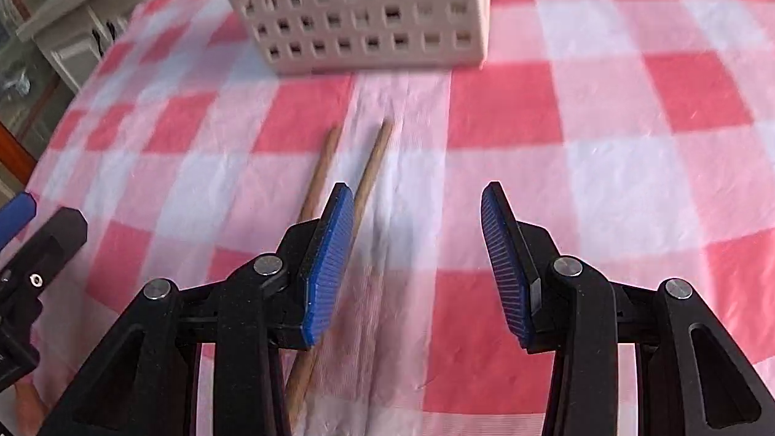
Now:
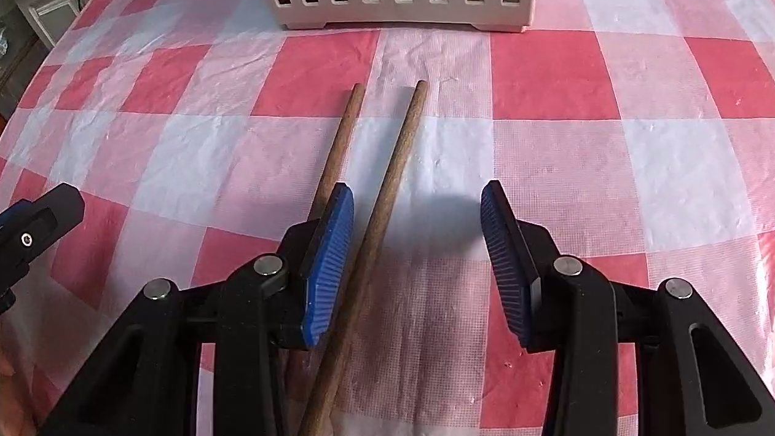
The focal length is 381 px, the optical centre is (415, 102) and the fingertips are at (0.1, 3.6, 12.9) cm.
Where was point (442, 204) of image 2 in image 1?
[397, 224]
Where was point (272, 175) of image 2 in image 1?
[267, 203]
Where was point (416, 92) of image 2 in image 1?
[382, 129]
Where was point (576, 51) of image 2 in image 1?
[528, 82]
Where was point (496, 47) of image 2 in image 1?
[454, 84]
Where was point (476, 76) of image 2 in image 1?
[434, 112]
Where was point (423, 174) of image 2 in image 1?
[384, 200]
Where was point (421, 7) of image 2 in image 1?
[387, 53]
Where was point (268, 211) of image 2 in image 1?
[263, 233]
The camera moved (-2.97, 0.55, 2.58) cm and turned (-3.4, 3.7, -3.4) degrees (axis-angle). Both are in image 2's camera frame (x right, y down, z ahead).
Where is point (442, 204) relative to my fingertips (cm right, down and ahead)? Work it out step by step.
Match in image 1: (397, 224)
Lens distortion: small
Without the rotation = (397, 224) rotated by (3.4, -3.7, 3.4) degrees = (366, 198)
Disparity in x = 366 - 442 = -76 px
Pixels from centre = 366 - 415 = -49 px
Depth = (focal length · move right - pixels from centre · move ahead) / disparity = (381 · (-2.97) - (-49) · 2.58) / (-76) = (-1131.57 - (-126.42)) / (-76) = -1005.15 / (-76) = 13.2 cm
Right of the camera = (x - centre x) · depth / focal length = (442 - 415) · 13.2 / 381 = 0.9 cm
Down from the camera = (y - centre y) · depth / focal length = (204 - 102) · 13.2 / 381 = 3.5 cm
From the fingertips = (right, down, depth) - fingertips = (0.9, 3.5, 13.2) - (0.1, 3.6, 12.9) = (0.8, -0.1, 0.3) cm
If I closed now, would that point be between the fingertips? yes
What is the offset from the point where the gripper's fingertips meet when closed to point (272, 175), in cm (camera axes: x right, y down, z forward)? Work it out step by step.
Match in image 1: (267, 203)
Lens distortion: too large to triangulate
Depth by eye ≈ 14.8 cm
Right of the camera ≈ -5.9 cm
Down from the camera ≈ 3.0 cm
From the fingertips = (right, down, depth) - fingertips = (-5.9, 3.0, 14.8) - (0.1, 3.6, 12.9) = (-6.0, -0.6, 1.9) cm
If I closed now, would that point be between the fingertips? no
